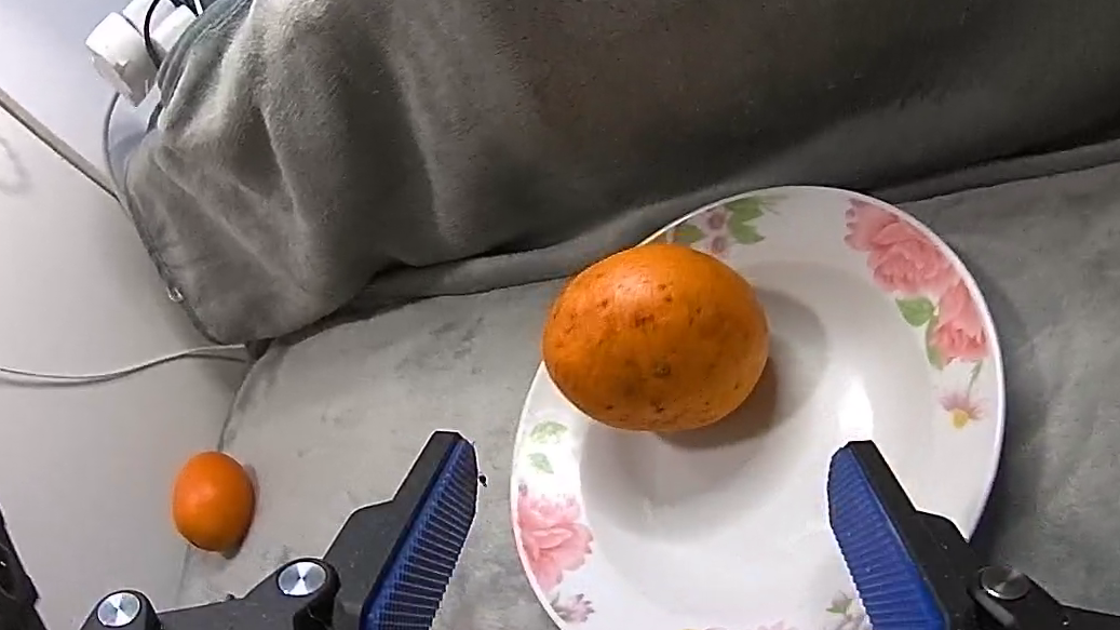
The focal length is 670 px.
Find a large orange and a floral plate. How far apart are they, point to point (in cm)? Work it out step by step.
Large orange: at (655, 339), depth ≈ 19.8 cm
Floral plate: at (685, 559), depth ≈ 21.6 cm
Offset across the image ≈ 8.0 cm
Depth offset = 21.6 − 19.8 = 1.8 cm
Distance = √(offset across the image² + depth offset²) = √(8.0² + 1.8²) = 8.2 cm
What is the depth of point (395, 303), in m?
0.422
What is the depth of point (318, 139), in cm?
28.4
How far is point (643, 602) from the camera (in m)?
0.203
